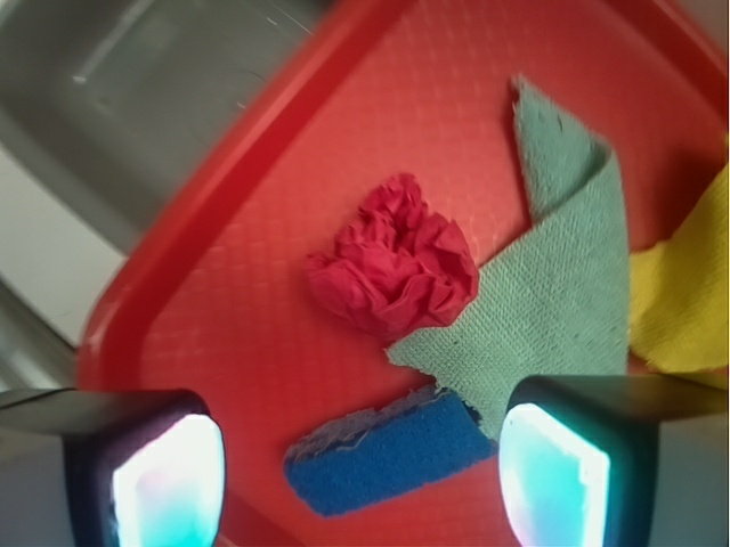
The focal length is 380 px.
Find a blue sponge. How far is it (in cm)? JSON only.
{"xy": [389, 451], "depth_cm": 13.9}
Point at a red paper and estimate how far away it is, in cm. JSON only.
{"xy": [396, 270], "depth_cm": 12.7}
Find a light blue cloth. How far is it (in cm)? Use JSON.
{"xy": [560, 307], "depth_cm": 15.0}
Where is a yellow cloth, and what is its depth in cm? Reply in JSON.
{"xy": [684, 298], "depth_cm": 14.1}
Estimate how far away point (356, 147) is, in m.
0.159
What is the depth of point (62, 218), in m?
0.157
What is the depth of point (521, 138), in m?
0.156
